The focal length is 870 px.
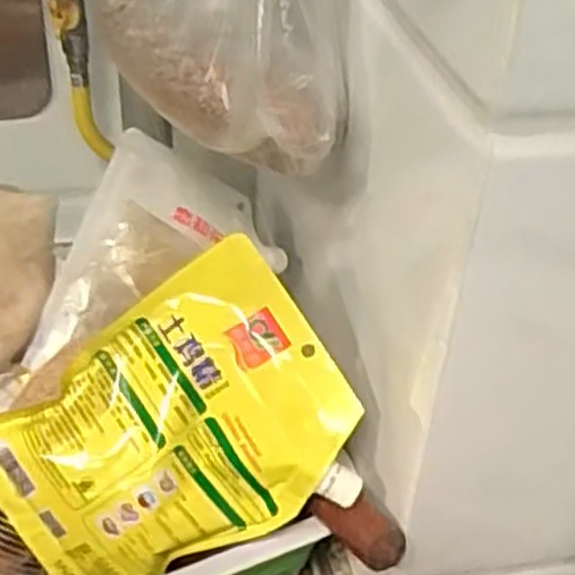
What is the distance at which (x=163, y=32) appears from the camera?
494 millimetres

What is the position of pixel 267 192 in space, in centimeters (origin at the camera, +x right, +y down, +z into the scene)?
(-2.0, -9.4, 87.3)

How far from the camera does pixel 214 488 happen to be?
50.3 cm

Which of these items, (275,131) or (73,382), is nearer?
(275,131)

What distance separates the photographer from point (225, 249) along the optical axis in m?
0.502

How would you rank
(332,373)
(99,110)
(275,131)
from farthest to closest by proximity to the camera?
(99,110), (332,373), (275,131)

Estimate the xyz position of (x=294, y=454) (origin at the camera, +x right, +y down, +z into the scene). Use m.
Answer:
(0.004, 0.095, 0.498)

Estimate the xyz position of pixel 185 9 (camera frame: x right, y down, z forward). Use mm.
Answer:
(-58, -158, 502)

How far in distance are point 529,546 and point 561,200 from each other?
245 mm

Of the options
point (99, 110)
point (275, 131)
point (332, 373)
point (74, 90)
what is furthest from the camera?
point (99, 110)

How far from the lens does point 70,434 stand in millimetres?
496

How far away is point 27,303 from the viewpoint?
59.4 centimetres

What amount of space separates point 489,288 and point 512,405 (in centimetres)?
8.9

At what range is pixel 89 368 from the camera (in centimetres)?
50.2

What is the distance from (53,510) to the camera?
49.8cm

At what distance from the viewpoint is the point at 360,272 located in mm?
678

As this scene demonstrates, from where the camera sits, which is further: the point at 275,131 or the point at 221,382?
the point at 221,382

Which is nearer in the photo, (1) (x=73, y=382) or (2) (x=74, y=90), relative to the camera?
(1) (x=73, y=382)

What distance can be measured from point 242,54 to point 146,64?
0.062m

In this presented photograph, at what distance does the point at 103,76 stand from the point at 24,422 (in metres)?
0.413

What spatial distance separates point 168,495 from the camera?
19.32 inches

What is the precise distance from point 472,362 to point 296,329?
108mm

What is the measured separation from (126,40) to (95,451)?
0.769 ft
